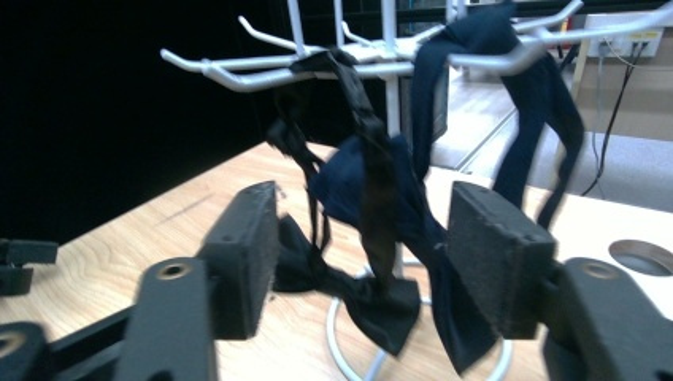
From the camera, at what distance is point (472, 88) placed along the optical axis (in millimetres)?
2898

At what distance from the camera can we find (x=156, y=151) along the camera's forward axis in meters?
1.119

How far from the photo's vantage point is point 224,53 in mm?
1239

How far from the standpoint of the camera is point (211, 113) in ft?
4.119

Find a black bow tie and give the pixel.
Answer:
[349,289]

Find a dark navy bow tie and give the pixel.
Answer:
(413, 207)

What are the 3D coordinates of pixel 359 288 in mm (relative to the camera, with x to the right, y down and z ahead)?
(12, 51, 178)

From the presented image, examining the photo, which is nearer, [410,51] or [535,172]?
[410,51]

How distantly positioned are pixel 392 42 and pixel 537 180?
5.459 ft

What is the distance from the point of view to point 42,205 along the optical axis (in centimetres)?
89.8

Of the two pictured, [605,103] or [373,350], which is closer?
[373,350]

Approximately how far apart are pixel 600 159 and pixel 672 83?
0.292 m

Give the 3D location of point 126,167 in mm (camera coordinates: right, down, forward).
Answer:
(-641, -69, 1050)

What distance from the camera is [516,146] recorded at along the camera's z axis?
0.417 ft

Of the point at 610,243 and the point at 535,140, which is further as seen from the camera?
the point at 610,243

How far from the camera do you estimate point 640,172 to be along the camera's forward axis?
1524 millimetres

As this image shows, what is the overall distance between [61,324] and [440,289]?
346mm

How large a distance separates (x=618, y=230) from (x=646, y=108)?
1.115m

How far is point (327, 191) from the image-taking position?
14.2cm
